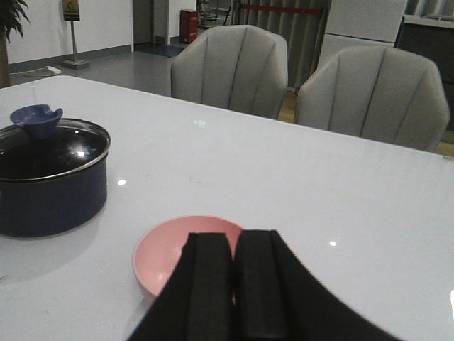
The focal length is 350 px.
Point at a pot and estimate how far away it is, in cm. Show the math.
Pixel: (52, 156)
Endpoints: (55, 111), (55, 233)
Span in pixels = 233 - 111 = 122 px
Actual span ≈ 16.4 cm
Depth = focal length * actual span / span in pixels = 350 * 16.4 / 122 = 47.0 cm
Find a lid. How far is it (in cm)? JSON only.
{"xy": [78, 143], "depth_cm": 49.0}
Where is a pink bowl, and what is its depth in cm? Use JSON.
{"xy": [158, 249], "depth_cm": 39.2}
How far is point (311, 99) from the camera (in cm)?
123.7
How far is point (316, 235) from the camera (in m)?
0.510
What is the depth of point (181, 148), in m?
0.726
